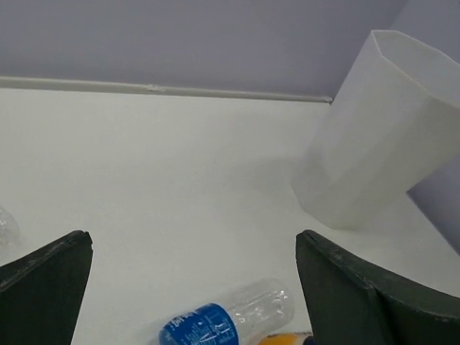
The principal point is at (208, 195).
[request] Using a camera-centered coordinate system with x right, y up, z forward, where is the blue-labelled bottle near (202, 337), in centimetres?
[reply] -0.6, -14.9, 38.7
